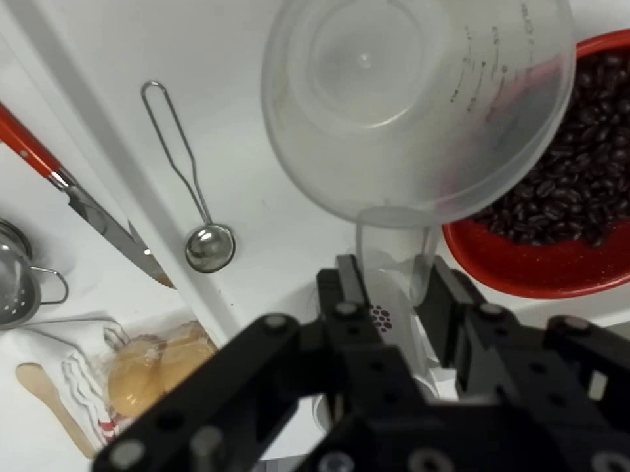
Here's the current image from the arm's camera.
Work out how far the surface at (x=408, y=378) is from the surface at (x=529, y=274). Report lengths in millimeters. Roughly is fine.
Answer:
255 mm
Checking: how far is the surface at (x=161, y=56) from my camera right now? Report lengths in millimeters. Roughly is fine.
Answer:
279 mm
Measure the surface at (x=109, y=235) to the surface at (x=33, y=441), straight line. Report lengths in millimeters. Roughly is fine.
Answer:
234 mm
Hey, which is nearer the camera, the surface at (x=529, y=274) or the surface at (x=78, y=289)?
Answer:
the surface at (x=529, y=274)
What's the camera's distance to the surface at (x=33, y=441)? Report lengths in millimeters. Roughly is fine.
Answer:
434 mm
